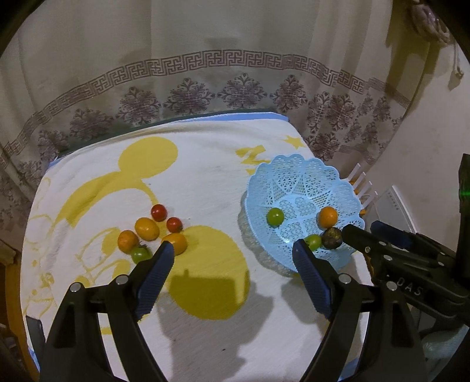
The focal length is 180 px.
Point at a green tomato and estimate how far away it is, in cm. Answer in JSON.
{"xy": [275, 217], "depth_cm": 28.0}
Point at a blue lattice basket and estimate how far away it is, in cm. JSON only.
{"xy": [294, 184], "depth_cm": 33.4}
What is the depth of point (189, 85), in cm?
40.6
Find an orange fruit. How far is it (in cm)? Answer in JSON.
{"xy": [146, 227], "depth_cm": 26.3}
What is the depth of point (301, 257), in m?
0.10
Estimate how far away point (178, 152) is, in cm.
38.8
